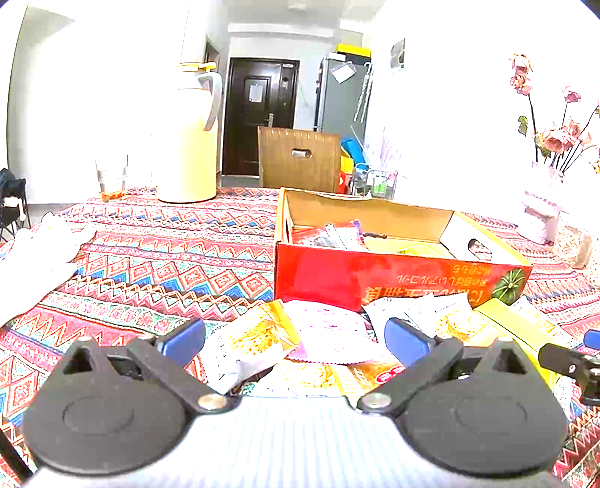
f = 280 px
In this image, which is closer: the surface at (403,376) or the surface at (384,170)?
The surface at (403,376).
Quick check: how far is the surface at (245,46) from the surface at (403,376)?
Approx. 5.12 metres.
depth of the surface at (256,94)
Approx. 4.21 metres.
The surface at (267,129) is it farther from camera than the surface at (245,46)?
No.
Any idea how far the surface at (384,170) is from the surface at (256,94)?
Approx. 3.07 metres.
